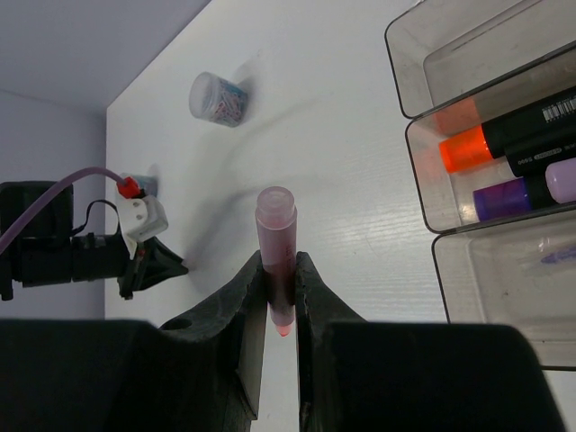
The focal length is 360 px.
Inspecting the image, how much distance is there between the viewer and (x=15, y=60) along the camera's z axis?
674 millimetres

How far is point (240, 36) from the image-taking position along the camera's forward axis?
0.484 metres

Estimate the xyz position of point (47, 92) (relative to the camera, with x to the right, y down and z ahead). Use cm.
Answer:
(-55.9, -27.5, 78.8)

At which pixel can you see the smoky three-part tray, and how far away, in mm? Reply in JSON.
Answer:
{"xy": [397, 67], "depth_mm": 249}

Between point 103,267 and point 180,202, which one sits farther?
point 180,202

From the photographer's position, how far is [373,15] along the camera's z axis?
33.3 cm

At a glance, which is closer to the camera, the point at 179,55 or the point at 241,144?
the point at 241,144

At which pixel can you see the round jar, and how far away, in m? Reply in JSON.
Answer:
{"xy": [219, 97], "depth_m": 0.433}

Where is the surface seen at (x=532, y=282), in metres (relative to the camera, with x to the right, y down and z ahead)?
(0.157, 0.045, 0.231)

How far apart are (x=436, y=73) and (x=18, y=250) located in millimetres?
446

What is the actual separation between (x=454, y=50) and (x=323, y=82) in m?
0.137

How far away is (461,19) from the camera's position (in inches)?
10.86

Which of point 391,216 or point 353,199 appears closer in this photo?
point 391,216

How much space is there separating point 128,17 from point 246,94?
0.293 meters

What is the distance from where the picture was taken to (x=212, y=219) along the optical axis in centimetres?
50.6

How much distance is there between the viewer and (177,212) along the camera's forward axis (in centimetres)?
58.0

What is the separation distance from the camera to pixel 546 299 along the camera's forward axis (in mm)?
225

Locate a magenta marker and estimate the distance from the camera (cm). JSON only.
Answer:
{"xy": [275, 216], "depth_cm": 9.7}

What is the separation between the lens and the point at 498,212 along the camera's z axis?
23.5 cm

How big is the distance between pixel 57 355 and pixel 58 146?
0.971 m
